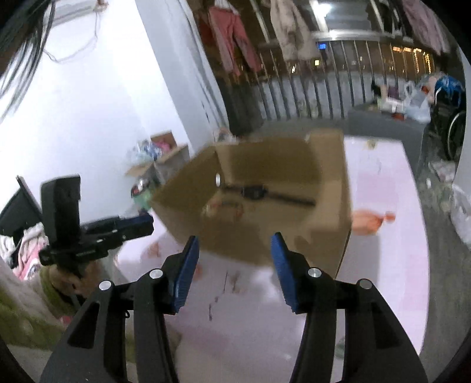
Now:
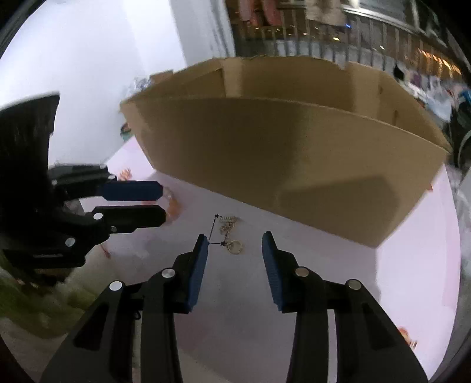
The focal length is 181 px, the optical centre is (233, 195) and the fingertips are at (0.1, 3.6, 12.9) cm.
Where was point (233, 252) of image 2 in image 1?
[240, 294]
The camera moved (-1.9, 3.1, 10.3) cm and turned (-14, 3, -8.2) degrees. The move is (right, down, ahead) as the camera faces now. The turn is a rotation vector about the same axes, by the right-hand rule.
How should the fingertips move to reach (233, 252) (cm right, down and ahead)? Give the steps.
In image 1: (240, 294)
Lens distortion: significant, but it mostly cancels in the depth
With the camera's turn undone = (240, 294) rotated by (14, -3, 8.2) degrees = (220, 242)
Parallax in x = 220 - 233 = -13 px
Pixels from centre = 220 - 233 = -13 px
Depth = (focal length * move right - pixels from centre * move ahead) / parallax = (181 * (-1.9) - (-13) * 10.3) / (-13) = (-343.9 - (-133.9)) / (-13) = -210 / (-13) = 16.2 cm
Right of the camera: about 0.0 cm
Down from the camera: about 5.4 cm
Offset = (right, down, depth) - fingertips = (0.0, 5.4, 16.2) - (0.1, 3.6, 12.9) = (-0.1, 1.8, 3.3) cm
Between the fingers? no
